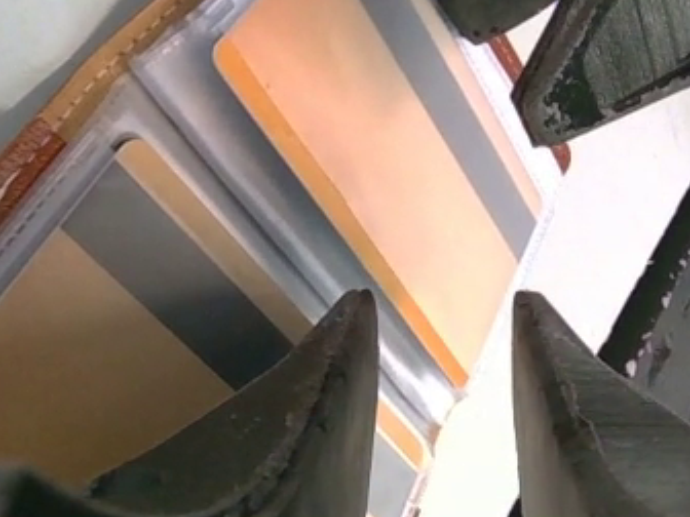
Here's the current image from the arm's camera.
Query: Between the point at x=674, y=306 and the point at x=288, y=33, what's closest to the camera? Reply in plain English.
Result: Should be the point at x=288, y=33.
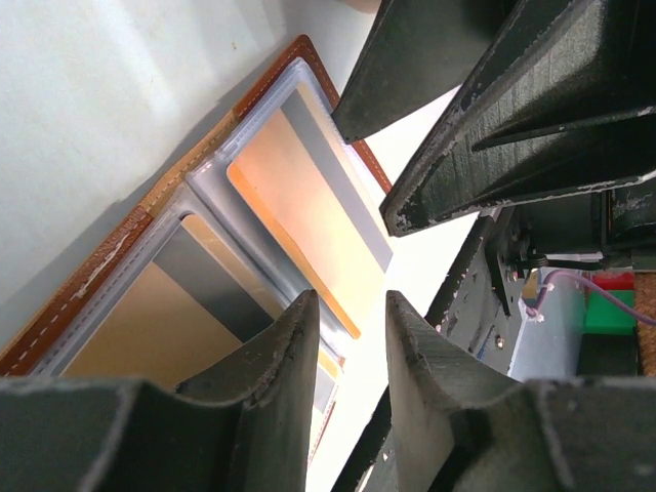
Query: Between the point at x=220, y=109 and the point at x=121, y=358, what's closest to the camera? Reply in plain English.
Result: Should be the point at x=121, y=358.
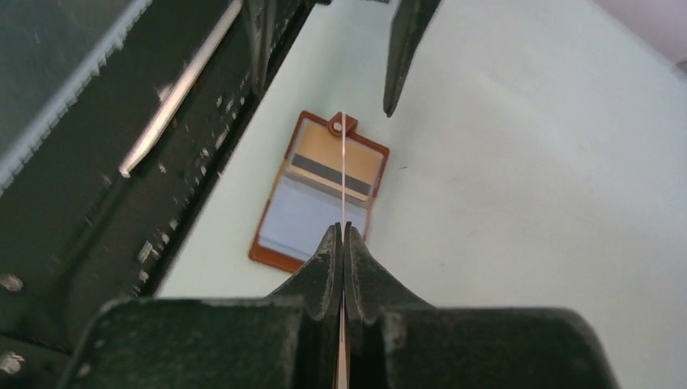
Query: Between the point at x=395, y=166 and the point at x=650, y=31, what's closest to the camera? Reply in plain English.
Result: Should be the point at x=395, y=166.
